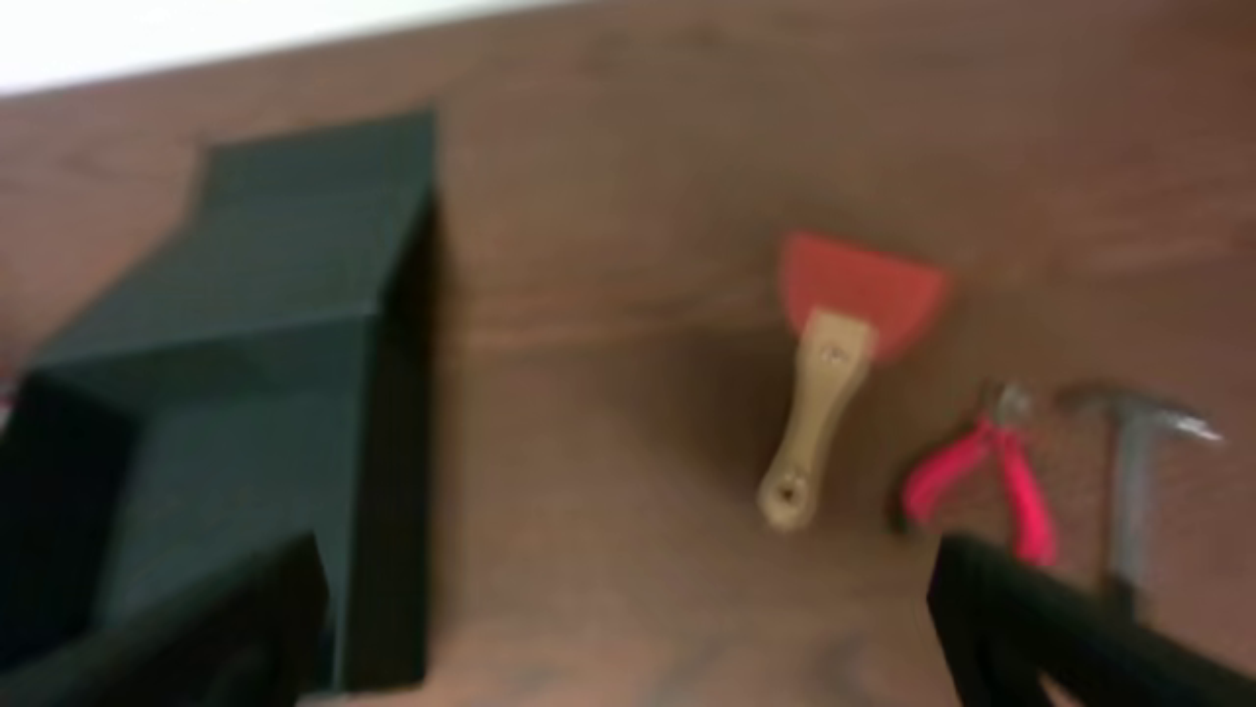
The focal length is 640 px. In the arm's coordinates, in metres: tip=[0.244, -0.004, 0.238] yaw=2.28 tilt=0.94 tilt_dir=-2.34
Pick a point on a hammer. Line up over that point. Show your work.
Hammer: at (1141, 413)
Where the gripper would land: (684, 668)
Gap right in the image ≈ 0.252 m
Gap up in the image ≈ 0.124 m
Image right, in the arm's axes = (cos(yaw), sin(yaw)) = (cos(2.28), sin(2.28)) = (-0.651, 0.759)
Image up, in the arm's axes = (-sin(yaw), cos(yaw)) = (-0.759, -0.651)
Move = gap right × image right + gap up × image up = 0.252 × (-0.651, 0.759) + 0.124 × (-0.759, -0.651) = (-0.258, 0.111) m
New position = tip + move = (0.244, -0.004) + (-0.258, 0.111) = (-0.014, 0.107) m
Distance to move = √((-0.258)² + 0.111²) = 0.281 m
Lined up already (within 0.02 m)? 0.281 ≥ 0.02, so no
